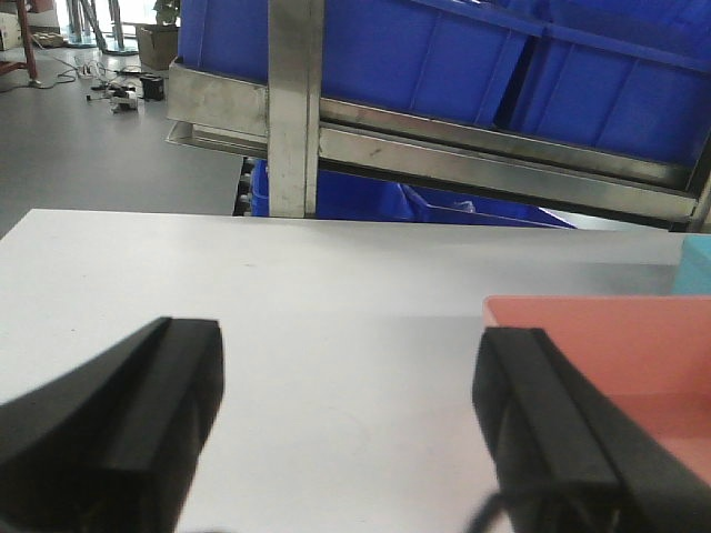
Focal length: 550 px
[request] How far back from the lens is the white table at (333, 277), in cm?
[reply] About 59.4 centimetres
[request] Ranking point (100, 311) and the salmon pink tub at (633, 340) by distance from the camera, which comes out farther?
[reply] Point (100, 311)
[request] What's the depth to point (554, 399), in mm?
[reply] About 92 millimetres
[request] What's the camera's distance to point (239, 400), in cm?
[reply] About 42.5 centimetres
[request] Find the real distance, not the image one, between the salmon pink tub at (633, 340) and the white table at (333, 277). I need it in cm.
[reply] About 29.1 centimetres
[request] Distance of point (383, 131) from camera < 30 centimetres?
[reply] No
